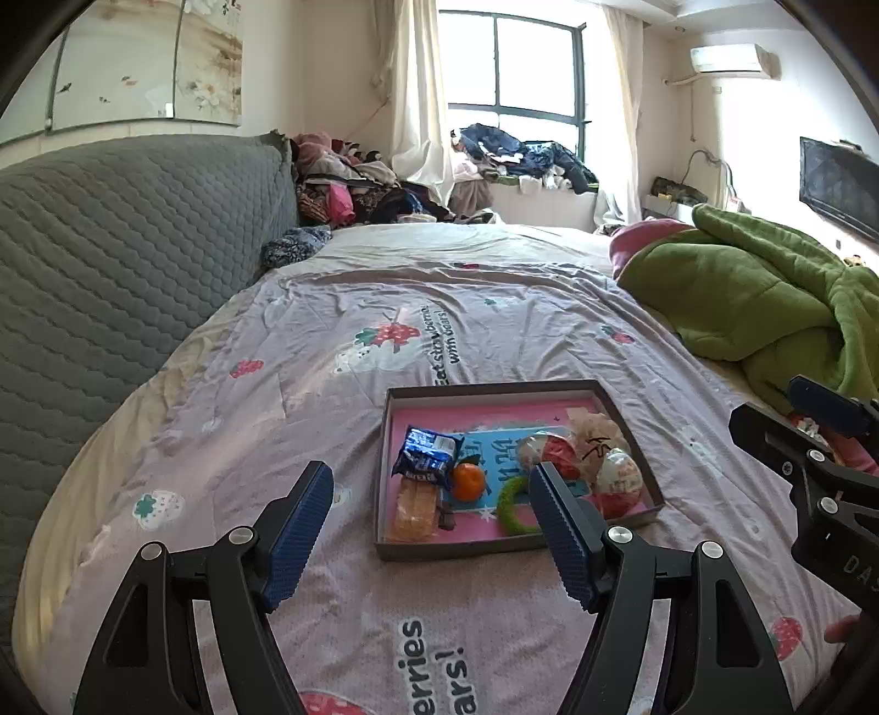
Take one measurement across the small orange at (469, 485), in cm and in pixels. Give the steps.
Physical size ≈ 4.3 cm
Edge pixels: (469, 461), (469, 502)
Size in the image = 502 - 461 = 41 px
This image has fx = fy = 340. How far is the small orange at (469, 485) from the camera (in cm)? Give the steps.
Depth = focal length · physical size / size in the image = 340 · 4.3 / 41 = 35.7 cm
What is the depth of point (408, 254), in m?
1.10
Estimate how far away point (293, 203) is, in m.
1.41
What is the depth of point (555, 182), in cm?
236.9
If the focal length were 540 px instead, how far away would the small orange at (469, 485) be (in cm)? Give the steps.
Depth = focal length · physical size / size in the image = 540 · 4.3 / 41 = 56.6 cm
